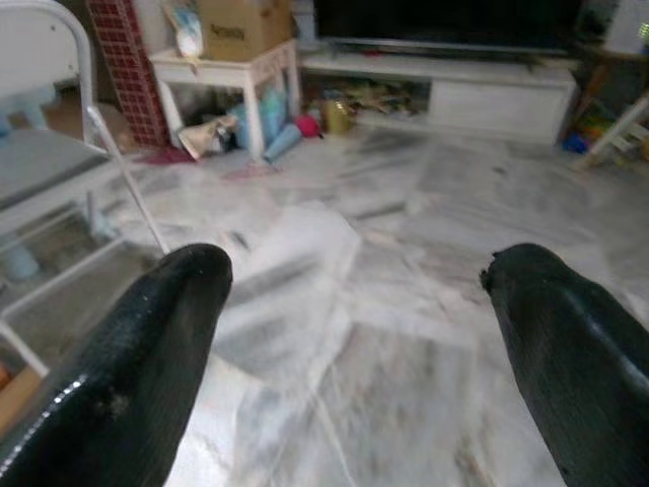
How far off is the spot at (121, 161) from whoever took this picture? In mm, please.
Maybe 983 mm.
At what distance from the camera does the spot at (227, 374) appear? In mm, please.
Estimated at 937 mm.
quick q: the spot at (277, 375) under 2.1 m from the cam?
yes
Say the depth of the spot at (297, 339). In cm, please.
Looks like 100.6 cm.
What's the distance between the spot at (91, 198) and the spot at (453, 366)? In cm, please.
I get 110.8 cm.
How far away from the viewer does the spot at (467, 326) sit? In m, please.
Estimated at 1.021 m.
